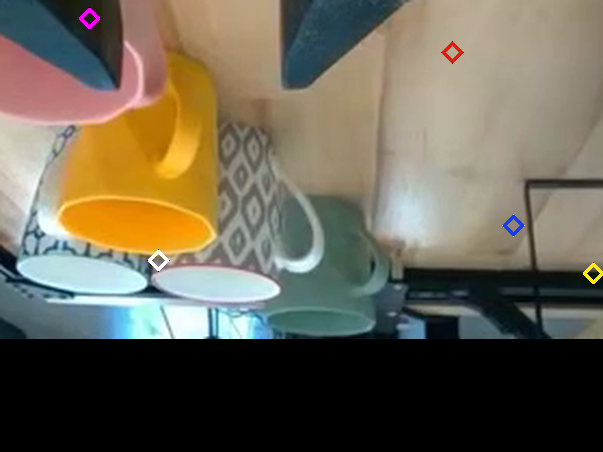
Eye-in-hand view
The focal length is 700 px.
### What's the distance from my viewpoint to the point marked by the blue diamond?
62.5 centimetres.

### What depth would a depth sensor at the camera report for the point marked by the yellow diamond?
73.4 centimetres.

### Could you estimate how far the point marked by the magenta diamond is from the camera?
8.9 centimetres.

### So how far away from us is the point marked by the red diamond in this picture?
39.7 centimetres.

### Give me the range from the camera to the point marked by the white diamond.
44.1 centimetres.

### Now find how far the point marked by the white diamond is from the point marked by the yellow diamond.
49.0 centimetres.

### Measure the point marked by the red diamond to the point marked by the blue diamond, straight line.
27.5 centimetres.

